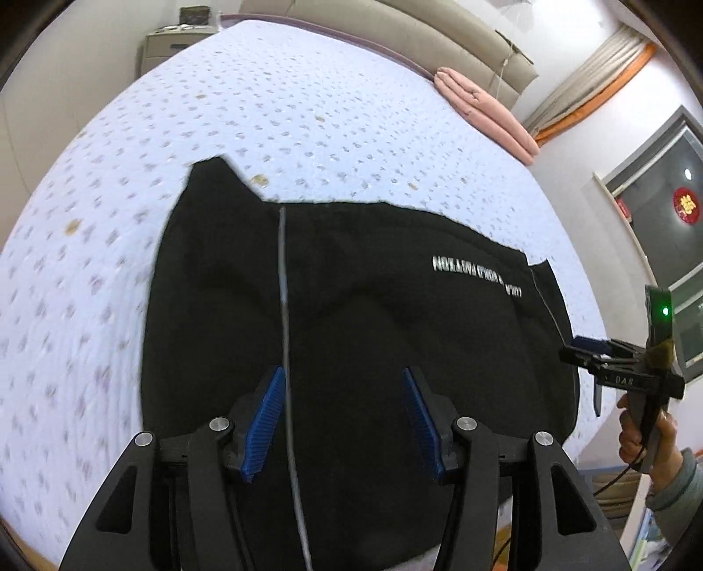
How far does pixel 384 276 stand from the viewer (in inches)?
9.20

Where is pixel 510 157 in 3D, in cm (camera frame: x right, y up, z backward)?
(91.0, 79.4, -114.6)

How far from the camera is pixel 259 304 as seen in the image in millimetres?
191

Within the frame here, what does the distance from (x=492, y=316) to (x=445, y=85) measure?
153.7cm

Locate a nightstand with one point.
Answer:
(175,44)

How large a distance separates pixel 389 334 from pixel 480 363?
9.6cm

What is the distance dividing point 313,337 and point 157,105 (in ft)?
1.443

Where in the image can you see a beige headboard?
[439, 39]

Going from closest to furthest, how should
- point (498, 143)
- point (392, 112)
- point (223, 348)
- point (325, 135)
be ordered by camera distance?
1. point (223, 348)
2. point (325, 135)
3. point (392, 112)
4. point (498, 143)

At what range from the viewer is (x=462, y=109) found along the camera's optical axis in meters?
1.029

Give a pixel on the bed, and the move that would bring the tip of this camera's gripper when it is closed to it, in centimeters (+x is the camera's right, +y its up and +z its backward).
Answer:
(307,101), offset (-7.3, 41.8, -28.7)

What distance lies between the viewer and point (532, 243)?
621 millimetres

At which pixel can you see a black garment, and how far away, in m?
(360,316), 0.215 m

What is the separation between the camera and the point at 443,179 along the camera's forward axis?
1.640 ft

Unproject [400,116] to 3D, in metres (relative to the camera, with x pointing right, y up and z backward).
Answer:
(0.145, 0.487, -0.589)

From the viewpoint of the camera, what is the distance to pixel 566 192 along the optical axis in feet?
4.905

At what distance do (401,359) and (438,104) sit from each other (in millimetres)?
1242

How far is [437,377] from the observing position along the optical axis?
0.695 ft

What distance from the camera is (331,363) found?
0.190 meters

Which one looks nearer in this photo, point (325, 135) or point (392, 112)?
point (325, 135)

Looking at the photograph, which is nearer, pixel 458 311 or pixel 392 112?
pixel 458 311

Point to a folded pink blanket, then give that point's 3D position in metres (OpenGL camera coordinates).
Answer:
(488, 114), at (0.725, 0.948, -1.003)
